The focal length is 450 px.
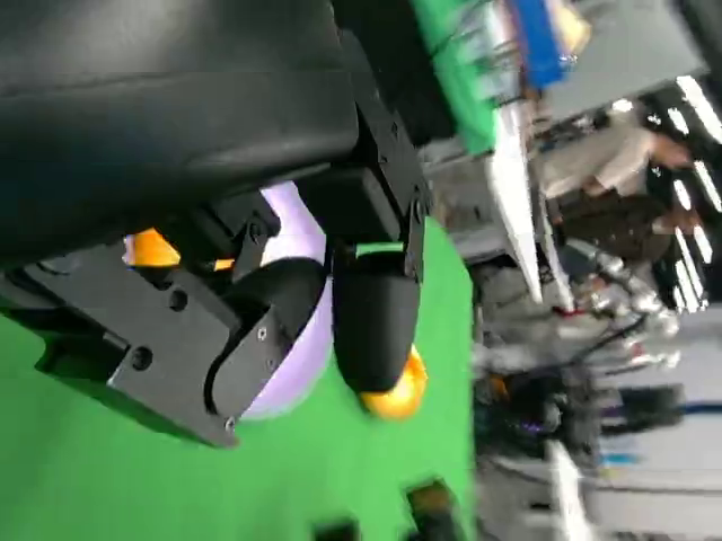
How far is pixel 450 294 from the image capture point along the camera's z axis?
75.6 cm

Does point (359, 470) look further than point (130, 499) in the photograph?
Yes

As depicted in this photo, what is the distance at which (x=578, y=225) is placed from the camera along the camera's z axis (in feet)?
8.831

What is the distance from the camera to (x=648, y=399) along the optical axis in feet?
9.169

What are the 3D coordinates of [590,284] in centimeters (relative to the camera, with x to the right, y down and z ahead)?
(139.6, 7.8, 276.5)

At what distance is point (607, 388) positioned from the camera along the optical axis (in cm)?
298.6

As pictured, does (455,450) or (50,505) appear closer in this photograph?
(50,505)

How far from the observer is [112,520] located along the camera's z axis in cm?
21.4

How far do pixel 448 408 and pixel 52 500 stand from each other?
51.9 cm

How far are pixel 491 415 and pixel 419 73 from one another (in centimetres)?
240.4

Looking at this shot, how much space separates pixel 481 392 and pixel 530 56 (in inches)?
92.24

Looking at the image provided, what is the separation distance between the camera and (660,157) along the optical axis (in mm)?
2227

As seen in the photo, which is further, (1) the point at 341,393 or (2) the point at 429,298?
(2) the point at 429,298

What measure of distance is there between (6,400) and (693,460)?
345.2cm

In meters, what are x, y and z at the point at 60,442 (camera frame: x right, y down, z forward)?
(-0.141, 0.079, 0.202)

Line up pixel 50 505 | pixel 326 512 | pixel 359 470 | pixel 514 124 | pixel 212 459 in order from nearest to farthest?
pixel 50 505, pixel 212 459, pixel 326 512, pixel 359 470, pixel 514 124

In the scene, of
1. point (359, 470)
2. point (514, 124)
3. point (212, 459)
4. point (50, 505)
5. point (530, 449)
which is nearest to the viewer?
point (50, 505)

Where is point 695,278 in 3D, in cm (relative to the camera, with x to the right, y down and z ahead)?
(287.9, 5.9, 385.4)

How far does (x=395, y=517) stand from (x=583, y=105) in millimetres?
1184

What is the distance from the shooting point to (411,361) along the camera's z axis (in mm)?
472

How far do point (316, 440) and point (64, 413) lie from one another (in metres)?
0.200

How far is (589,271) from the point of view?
2.456m

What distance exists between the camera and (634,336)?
2.227 meters
